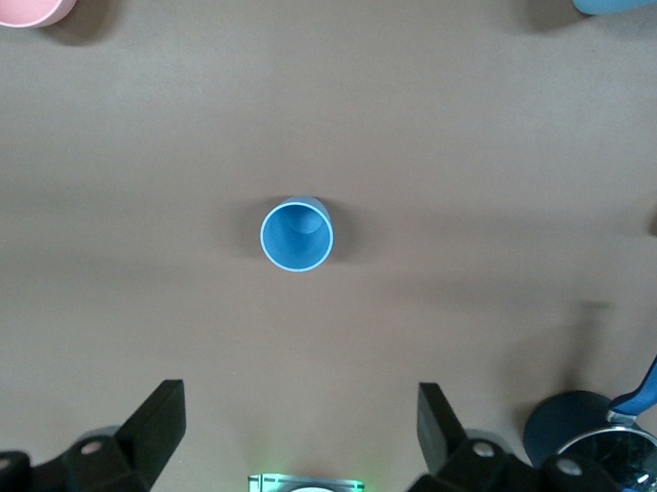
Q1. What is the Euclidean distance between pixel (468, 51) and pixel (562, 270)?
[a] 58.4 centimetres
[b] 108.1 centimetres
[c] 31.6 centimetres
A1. c

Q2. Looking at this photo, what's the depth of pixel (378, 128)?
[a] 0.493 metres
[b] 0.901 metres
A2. a

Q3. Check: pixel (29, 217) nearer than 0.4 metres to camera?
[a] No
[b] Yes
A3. a

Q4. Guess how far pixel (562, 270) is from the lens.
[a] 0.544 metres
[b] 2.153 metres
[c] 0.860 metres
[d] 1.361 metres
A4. a

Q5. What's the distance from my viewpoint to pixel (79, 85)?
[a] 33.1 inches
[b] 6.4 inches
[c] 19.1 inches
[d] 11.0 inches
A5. c

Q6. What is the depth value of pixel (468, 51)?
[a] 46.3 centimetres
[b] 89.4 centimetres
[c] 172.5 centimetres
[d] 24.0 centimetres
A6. a

